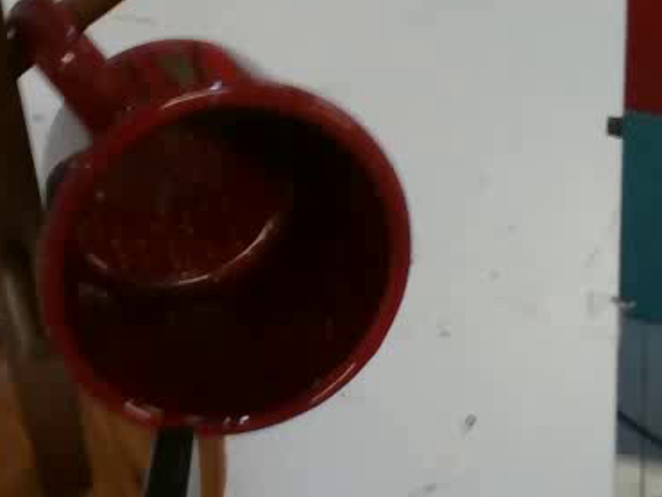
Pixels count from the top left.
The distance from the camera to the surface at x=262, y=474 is 50.8 cm.
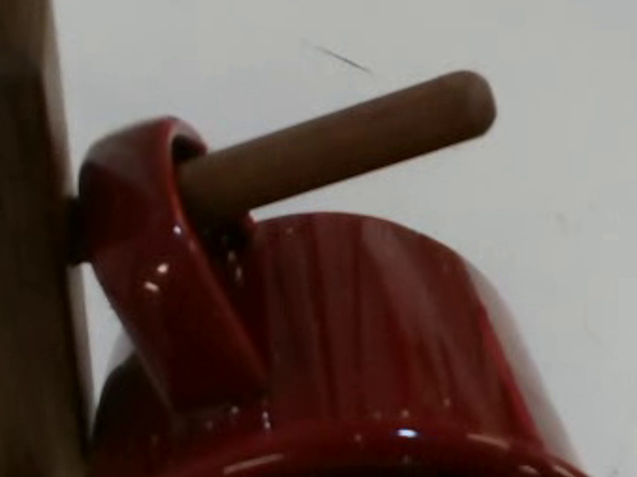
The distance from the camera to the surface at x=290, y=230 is 19.6 cm.
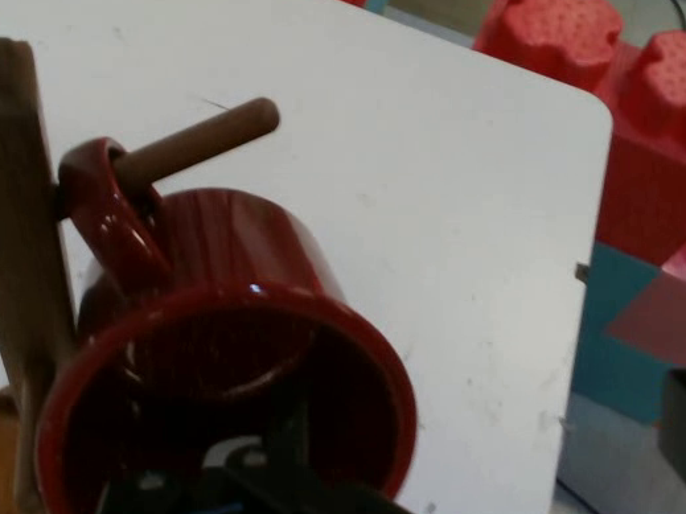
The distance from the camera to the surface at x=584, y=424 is 117.5 cm.
